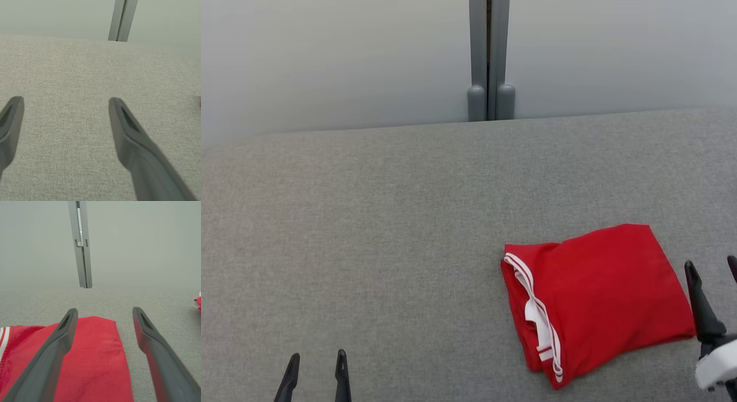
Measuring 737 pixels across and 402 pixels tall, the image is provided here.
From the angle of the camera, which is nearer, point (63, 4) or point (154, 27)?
point (63, 4)

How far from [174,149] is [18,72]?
0.243 meters

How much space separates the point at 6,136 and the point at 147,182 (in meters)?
0.052

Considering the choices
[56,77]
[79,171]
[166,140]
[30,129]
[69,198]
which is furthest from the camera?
[56,77]

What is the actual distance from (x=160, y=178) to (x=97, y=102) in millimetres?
230

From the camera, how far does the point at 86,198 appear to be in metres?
0.199

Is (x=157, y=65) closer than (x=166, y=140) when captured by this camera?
No

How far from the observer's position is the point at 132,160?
0.080 meters

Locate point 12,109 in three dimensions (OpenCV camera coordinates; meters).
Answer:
(-0.039, 0.004, 0.089)

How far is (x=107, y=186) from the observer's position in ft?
0.695

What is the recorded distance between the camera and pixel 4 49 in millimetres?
387

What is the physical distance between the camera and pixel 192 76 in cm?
39.7

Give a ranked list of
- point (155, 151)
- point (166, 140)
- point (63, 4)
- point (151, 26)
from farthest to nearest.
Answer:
point (151, 26)
point (63, 4)
point (166, 140)
point (155, 151)

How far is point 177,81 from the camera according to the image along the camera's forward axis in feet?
1.231

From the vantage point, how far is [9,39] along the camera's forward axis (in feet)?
1.434

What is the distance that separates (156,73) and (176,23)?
0.540 m

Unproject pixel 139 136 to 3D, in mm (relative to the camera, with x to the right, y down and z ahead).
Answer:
(14, 13, 82)

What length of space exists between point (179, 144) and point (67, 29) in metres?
0.648

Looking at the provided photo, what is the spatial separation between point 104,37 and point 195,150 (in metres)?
0.644

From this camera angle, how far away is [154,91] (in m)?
0.340

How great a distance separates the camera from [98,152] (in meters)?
0.236

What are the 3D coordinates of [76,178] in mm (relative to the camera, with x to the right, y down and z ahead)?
(-23, 77, 210)

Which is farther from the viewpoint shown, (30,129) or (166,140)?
(166,140)
